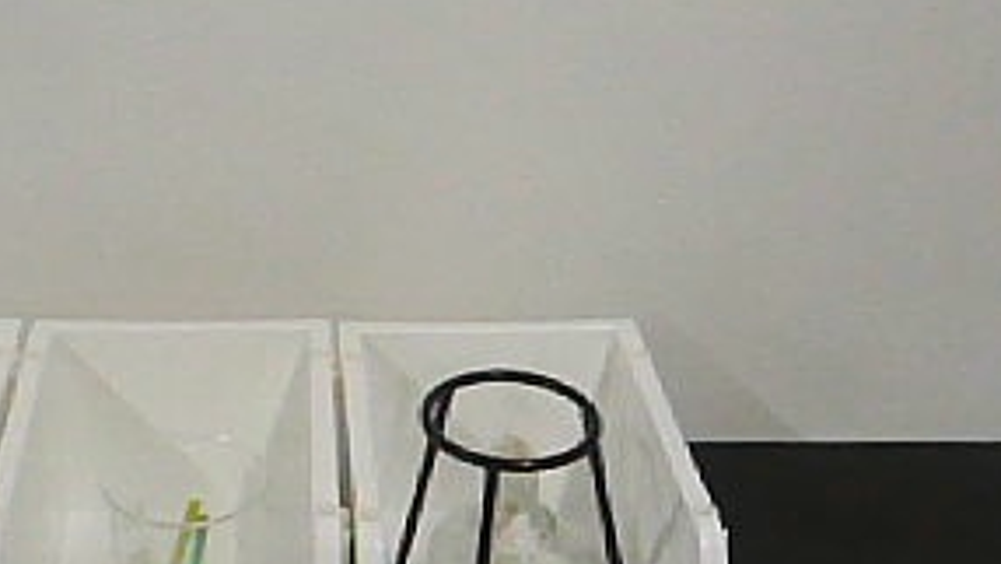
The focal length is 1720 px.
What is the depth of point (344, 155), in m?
0.917
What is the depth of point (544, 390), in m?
0.892
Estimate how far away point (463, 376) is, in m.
0.885
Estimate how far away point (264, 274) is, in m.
0.944
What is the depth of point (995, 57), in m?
0.904
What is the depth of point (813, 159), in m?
0.920
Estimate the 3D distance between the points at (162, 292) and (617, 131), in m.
0.261
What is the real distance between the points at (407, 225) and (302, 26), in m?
0.125
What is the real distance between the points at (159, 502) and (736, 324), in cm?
33.4
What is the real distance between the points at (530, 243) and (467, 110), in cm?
8.4
